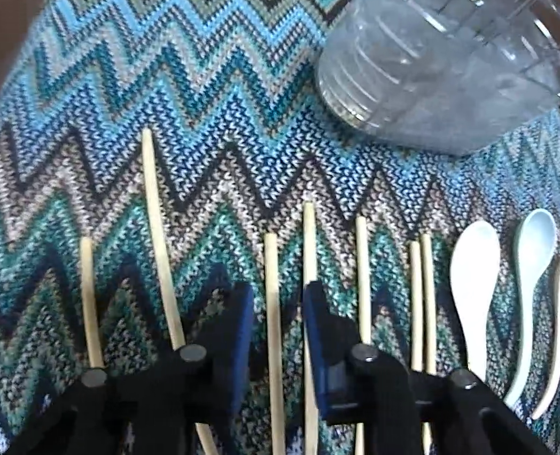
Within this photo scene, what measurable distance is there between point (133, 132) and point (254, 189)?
6.9 centimetres

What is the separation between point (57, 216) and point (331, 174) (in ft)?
0.463

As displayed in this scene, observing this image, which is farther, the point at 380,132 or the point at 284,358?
the point at 380,132

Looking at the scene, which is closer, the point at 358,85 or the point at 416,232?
the point at 358,85

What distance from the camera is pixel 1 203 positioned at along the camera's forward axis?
11.4cm

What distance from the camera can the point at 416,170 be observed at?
0.624ft

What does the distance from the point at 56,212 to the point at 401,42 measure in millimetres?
171

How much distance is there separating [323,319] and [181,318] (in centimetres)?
7.0

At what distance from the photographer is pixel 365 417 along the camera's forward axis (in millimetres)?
68

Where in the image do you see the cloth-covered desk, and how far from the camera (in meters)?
(188, 70), 0.167 meters

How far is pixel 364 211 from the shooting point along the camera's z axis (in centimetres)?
17.4

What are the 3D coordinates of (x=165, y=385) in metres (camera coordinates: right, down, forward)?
(-0.027, 0.037, 0.068)

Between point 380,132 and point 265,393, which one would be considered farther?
point 380,132

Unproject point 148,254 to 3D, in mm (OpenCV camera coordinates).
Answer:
(-59, 13, 140)

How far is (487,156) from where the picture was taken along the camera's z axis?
214 millimetres

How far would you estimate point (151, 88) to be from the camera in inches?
6.22

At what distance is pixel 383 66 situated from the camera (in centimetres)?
12.9

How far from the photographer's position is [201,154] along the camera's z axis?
6.21 inches
